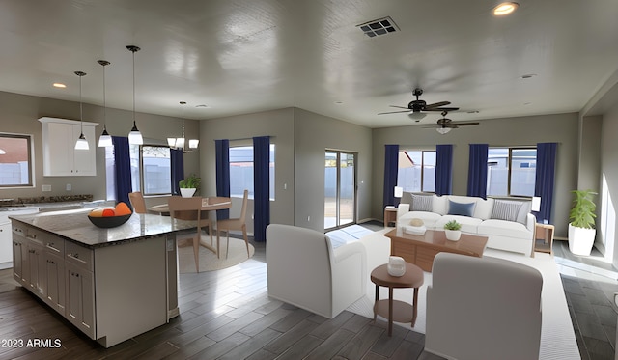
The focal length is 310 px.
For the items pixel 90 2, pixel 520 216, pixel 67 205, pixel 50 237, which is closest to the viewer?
pixel 90 2

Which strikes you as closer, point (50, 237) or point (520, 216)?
point (50, 237)

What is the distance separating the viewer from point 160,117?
6934 millimetres

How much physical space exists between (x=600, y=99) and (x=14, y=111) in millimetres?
9150

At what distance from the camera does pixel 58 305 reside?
9.71 ft

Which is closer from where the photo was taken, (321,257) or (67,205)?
(321,257)

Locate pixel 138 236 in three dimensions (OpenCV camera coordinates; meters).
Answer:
(-1.50, 0.50, 2.69)

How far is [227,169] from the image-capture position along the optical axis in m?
7.07

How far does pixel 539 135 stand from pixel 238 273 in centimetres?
687

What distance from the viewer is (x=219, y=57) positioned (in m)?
3.33

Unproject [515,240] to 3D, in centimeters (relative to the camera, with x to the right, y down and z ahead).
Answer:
(371, 109, 550)

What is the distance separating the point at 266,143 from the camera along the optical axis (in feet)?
20.8

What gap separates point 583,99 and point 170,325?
22.9ft

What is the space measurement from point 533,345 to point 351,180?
6.40 meters

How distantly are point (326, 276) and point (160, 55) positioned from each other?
2.92 m

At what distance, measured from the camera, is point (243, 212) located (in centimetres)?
528

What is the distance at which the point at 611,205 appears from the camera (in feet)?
16.2

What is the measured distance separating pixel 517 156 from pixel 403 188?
109 inches

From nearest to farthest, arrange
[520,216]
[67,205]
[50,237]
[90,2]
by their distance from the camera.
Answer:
[90,2], [50,237], [67,205], [520,216]

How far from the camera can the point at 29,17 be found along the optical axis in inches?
97.9

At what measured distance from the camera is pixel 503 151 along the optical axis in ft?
23.8

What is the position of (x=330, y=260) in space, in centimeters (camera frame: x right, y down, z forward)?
(21, 79, 300)

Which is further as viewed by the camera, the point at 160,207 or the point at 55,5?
the point at 160,207
